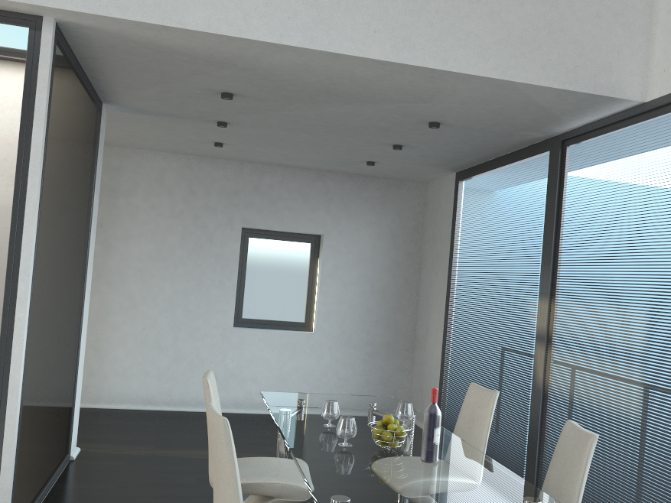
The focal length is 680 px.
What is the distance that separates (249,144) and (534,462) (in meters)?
3.69

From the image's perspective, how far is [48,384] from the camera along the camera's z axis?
13.5ft

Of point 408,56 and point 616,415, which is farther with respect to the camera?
point 616,415

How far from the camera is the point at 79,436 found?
5825 mm

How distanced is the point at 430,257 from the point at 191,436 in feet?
10.2

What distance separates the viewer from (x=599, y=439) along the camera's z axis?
13.4ft

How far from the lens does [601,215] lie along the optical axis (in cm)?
433

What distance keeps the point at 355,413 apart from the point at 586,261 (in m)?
1.85

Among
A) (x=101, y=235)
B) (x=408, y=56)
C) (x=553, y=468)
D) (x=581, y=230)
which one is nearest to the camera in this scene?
(x=553, y=468)

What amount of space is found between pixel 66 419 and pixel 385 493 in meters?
3.18

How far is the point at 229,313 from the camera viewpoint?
7297 millimetres

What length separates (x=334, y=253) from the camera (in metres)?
7.54

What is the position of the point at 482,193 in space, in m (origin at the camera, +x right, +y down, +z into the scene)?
(1.35, -0.54, 6.22)

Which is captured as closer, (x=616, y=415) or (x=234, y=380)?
(x=616, y=415)

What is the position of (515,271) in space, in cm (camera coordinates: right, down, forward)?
(145, 16, 542)

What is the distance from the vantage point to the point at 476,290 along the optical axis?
615cm

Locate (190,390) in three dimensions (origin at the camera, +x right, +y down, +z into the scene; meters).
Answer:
(-1.54, 1.47, 7.20)

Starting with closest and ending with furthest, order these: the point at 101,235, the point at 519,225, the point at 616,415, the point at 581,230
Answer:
the point at 616,415, the point at 581,230, the point at 519,225, the point at 101,235

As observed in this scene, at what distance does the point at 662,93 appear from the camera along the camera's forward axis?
3807mm

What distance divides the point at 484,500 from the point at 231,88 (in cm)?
307

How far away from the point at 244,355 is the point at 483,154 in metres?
3.34

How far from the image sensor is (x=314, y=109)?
4.84 metres

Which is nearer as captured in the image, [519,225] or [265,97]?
[265,97]
